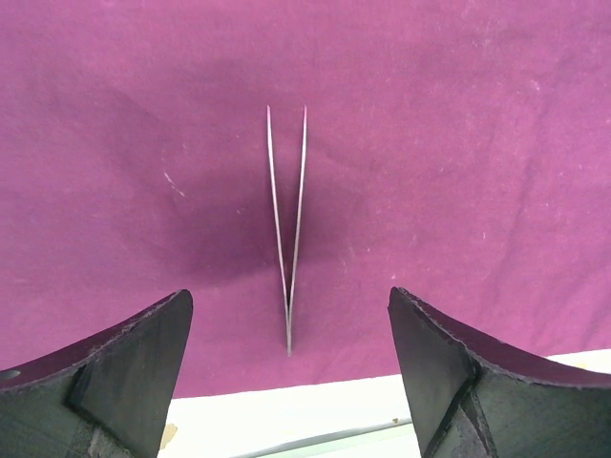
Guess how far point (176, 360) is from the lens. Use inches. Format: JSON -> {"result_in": 5.0}
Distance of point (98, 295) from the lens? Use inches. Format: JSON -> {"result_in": 7.2}
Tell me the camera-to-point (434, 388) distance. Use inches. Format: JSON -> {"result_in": 3.9}
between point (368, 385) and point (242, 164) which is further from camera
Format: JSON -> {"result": "point (368, 385)"}
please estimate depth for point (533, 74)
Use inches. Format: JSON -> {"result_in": 6.6}
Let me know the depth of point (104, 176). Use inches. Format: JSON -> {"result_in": 6.3}
